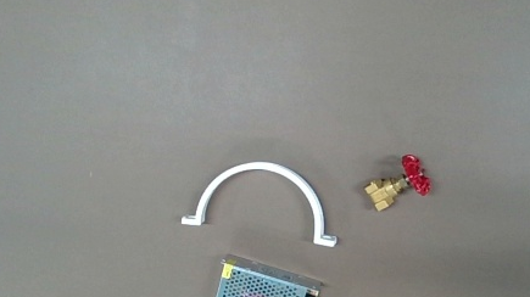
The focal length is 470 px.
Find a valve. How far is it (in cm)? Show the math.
Pixel: (381, 190)
Edges: (372, 199), (423, 170)
Span in pixels = √((423 − 372)² + (199 − 170)²) = 59 px
Actual span ≈ 6.9 cm
Depth = focal length × actual span / span in pixels = 470 × 6.9 / 59 = 55.0 cm
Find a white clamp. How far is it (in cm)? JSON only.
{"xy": [322, 239], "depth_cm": 59.0}
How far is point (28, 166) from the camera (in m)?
0.64
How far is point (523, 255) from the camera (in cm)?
59.0
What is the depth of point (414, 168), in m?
0.55
